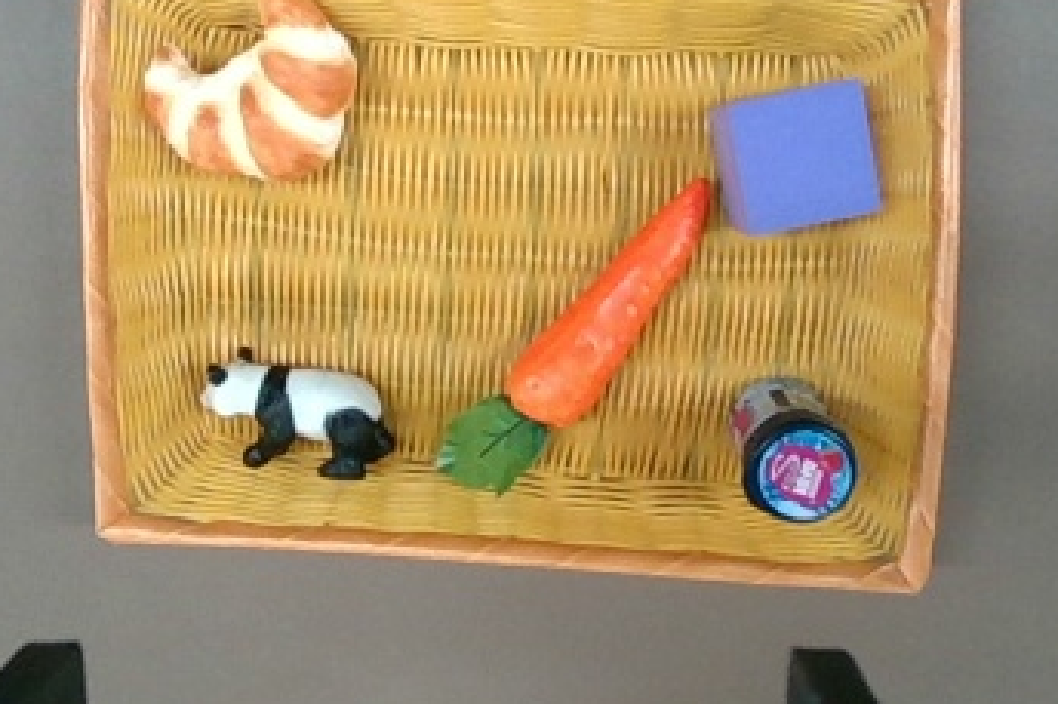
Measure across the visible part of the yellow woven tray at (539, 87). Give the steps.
Physical size ≈ 39.9 cm
Edges: (84, 242), (953, 282)
Size in the image = √((953 - 84)² + (282 - 242)²) = 870 px
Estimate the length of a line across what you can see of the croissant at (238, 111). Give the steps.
Physical size ≈ 9.7 cm
Edges: (176, 151), (347, 42)
Size in the image = √((347 - 176)² + (151 - 42)²) = 203 px
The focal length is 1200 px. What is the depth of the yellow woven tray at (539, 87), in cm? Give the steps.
Depth = focal length · physical size / size in the image = 1200 · 39.9 / 870 = 55.0 cm
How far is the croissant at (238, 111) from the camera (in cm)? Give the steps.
Depth = focal length · physical size / size in the image = 1200 · 9.7 / 203 = 57.3 cm
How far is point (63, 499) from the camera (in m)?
0.630
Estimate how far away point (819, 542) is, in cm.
57.0
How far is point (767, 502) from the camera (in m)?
0.521
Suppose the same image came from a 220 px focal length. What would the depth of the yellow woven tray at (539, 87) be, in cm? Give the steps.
Depth = focal length · physical size / size in the image = 220 · 39.9 / 870 = 10.1 cm
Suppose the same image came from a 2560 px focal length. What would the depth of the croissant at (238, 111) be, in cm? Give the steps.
Depth = focal length · physical size / size in the image = 2560 · 9.7 / 203 = 122.3 cm
